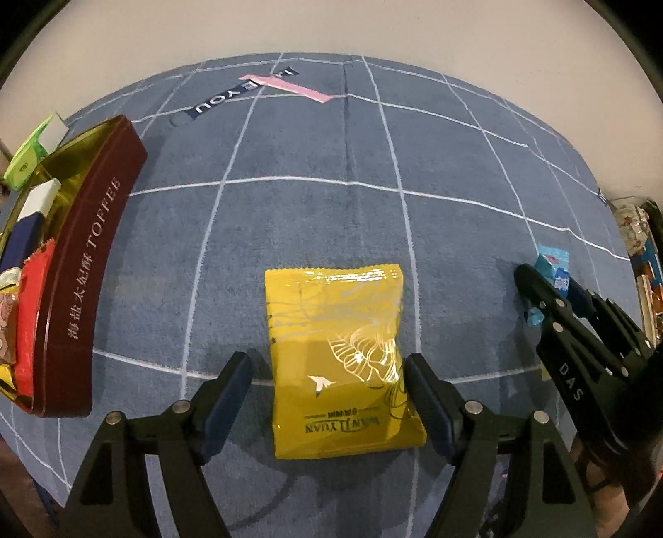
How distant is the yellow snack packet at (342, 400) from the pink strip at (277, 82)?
30.5 cm
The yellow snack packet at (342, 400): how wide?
5.8 cm
